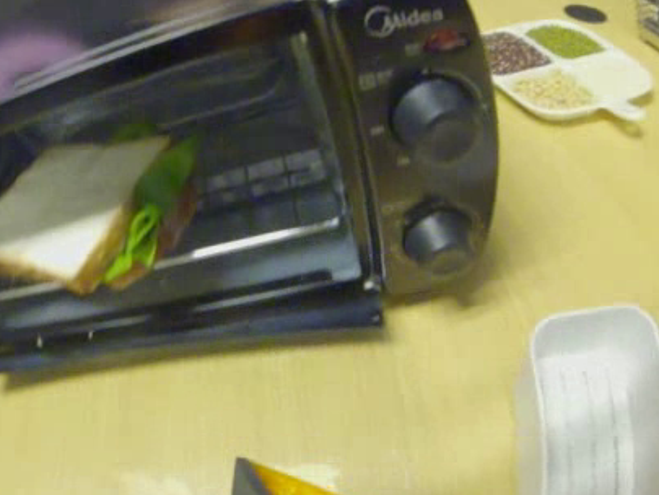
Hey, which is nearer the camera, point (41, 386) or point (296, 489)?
point (296, 489)
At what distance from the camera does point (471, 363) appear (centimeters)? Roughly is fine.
27 cm
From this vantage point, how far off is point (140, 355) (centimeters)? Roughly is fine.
29 cm
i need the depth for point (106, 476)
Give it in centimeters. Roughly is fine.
24 cm
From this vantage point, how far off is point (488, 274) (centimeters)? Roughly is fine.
30 cm
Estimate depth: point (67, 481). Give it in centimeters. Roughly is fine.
24 cm
